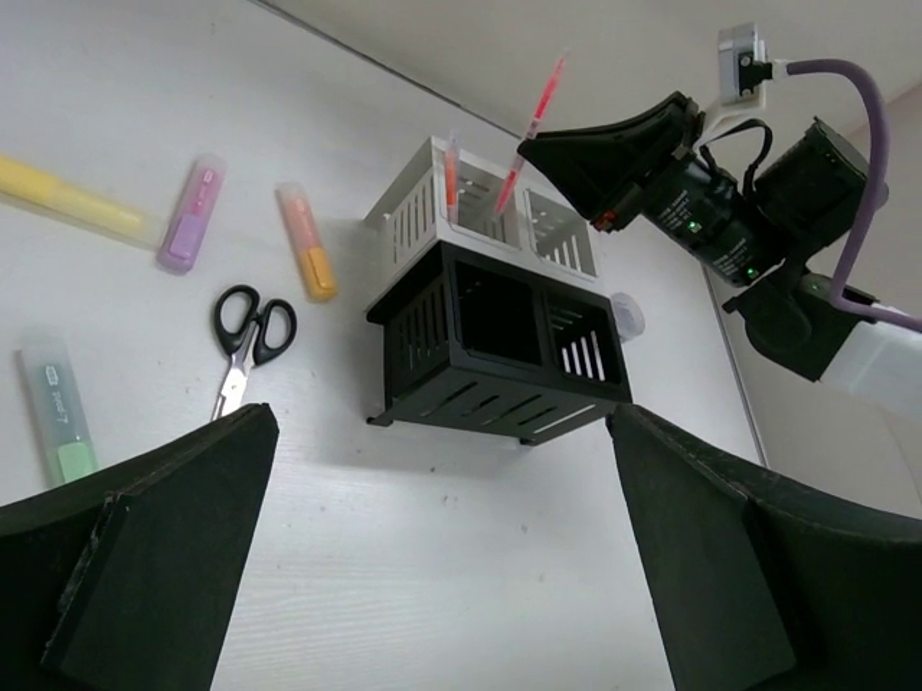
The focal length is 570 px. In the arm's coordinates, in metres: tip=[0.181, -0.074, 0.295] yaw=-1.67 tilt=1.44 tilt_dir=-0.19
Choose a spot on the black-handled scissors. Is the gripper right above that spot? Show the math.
Black-handled scissors: at (245, 344)
Going straight down, the gripper lands at: (208, 567)
Offset right in the image ≈ -0.007 m (measured parallel to the ground, though from here the point appears right of the landing spot)
Offset up in the image ≈ 0.162 m
Image right, in the arm's axes = (cos(yaw), sin(yaw)) = (cos(-1.67), sin(-1.67)) = (-0.099, -0.995)
Image up, in the arm's axes = (-sin(yaw), cos(yaw)) = (0.995, -0.099)
Move = offset right × image right + offset up × image up = -0.007 × (-0.099, -0.995) + 0.162 × (0.995, -0.099) = (0.162, -0.009) m
New position = tip + move = (0.181, -0.074) + (0.162, -0.009) = (0.343, -0.083) m
Distance to move = √(0.162² + (-0.009)²) = 0.162 m
Lined up (within 0.02 m)? 0.162 ≥ 0.02, so no
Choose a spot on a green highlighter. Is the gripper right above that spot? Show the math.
Green highlighter: at (43, 359)
Going straight down, the gripper lands at: (208, 567)
Offset right in the image ≈ -0.124 m
Offset up in the image ≈ 0.111 m
Image right, in the arm's axes = (cos(yaw), sin(yaw)) = (cos(-1.67), sin(-1.67)) = (-0.099, -0.995)
Image up, in the arm's axes = (-sin(yaw), cos(yaw)) = (0.995, -0.099)
Move = offset right × image right + offset up × image up = -0.124 × (-0.099, -0.995) + 0.111 × (0.995, -0.099) = (0.123, 0.112) m
New position = tip + move = (0.181, -0.074) + (0.123, 0.112) = (0.304, 0.038) m
Distance to move = √(0.123² + 0.112²) = 0.166 m
Lined up (within 0.02 m)? 0.166 ≥ 0.02, so no
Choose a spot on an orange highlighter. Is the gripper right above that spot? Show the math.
Orange highlighter: at (293, 197)
Going straight down, the gripper lands at: (208, 567)
Offset right in the image ≈ 0.005 m
Offset up in the image ≈ 0.316 m
Image right, in the arm's axes = (cos(yaw), sin(yaw)) = (cos(-1.67), sin(-1.67)) = (-0.099, -0.995)
Image up, in the arm's axes = (-sin(yaw), cos(yaw)) = (0.995, -0.099)
Move = offset right × image right + offset up × image up = 0.005 × (-0.099, -0.995) + 0.316 × (0.995, -0.099) = (0.314, -0.036) m
New position = tip + move = (0.181, -0.074) + (0.314, -0.036) = (0.495, -0.110) m
Distance to move = √(0.314² + (-0.036)²) = 0.316 m
Lined up (within 0.02 m)? 0.316 ≥ 0.02, so no
